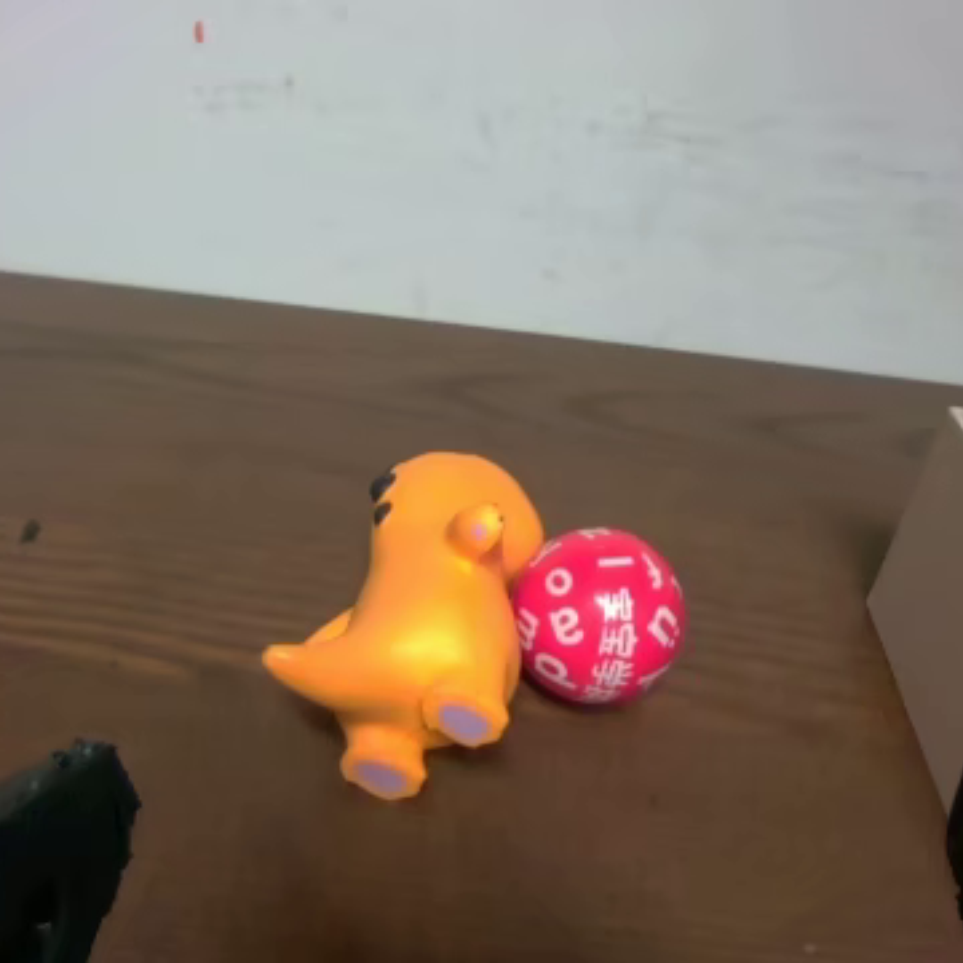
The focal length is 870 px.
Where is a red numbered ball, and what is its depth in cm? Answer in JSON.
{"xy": [600, 600], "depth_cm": 29.1}
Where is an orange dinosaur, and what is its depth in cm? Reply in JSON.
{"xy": [407, 664], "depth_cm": 25.3}
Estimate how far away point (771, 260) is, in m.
0.58
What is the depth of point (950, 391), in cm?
61.8
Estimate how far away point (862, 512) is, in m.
0.47
